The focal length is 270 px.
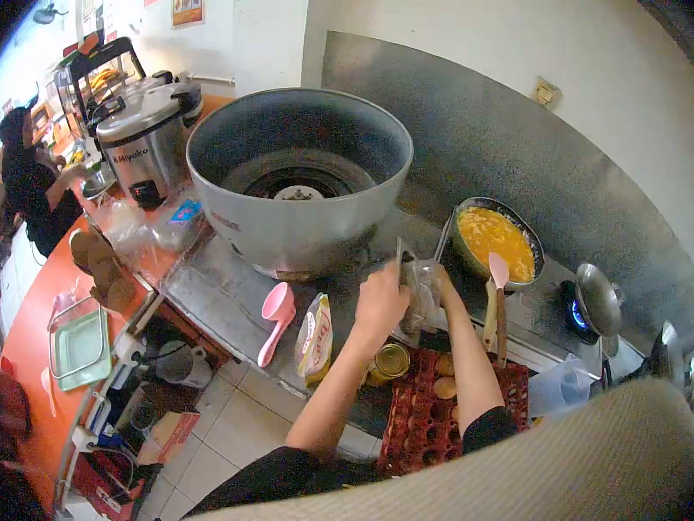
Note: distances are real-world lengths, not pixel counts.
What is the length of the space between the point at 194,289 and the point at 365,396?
52.2cm

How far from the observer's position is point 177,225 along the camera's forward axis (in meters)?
0.643

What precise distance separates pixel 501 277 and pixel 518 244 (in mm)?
218

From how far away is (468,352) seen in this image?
0.377 m

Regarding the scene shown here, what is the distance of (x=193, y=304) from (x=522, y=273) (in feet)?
2.878

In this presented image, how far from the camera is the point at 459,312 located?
43.4cm

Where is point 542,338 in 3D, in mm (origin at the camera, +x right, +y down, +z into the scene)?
(543, 221, 574)

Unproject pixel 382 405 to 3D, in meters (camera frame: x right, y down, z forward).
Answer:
(0.072, 0.300, 0.490)

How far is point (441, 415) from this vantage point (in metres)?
0.415

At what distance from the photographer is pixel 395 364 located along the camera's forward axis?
0.498m

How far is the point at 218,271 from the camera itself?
0.687 metres

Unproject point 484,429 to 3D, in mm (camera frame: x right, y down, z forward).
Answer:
(263, 329, 390)

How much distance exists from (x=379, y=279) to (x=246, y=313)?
40.2cm

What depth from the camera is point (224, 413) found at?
118.3cm

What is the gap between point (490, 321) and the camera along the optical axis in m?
0.447

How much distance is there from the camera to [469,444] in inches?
14.59

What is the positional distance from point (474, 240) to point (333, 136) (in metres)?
0.458
